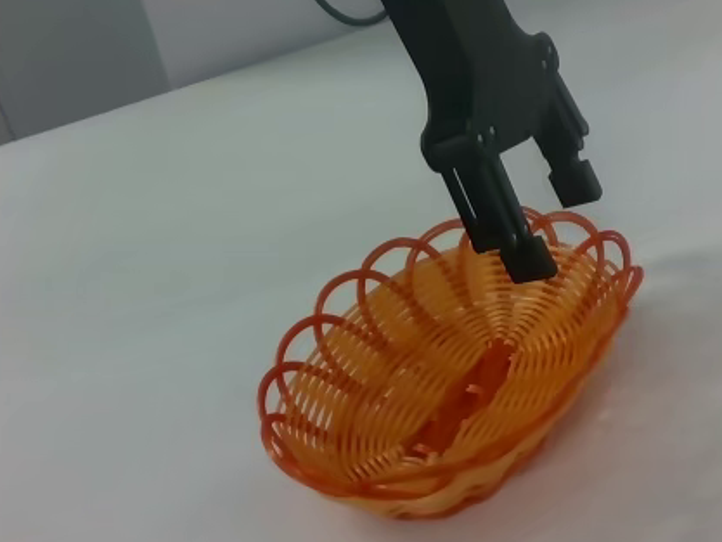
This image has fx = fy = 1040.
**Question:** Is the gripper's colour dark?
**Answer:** Yes, the gripper is dark, close to black.

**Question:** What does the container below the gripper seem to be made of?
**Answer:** It seems to be made of woven plastic strands.

**Question:** What's the z-distance of the basket seen at <447, 376> from the camera?
**Answer:** 44.8 cm

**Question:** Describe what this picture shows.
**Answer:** A dark robot gripper is held over an empty orange woven basket with a looped rim, which sits on a plain white surface.

**Question:** Could you estimate how far the table seen at <127, 291> is from the camera?
**Answer:** 62.0 cm

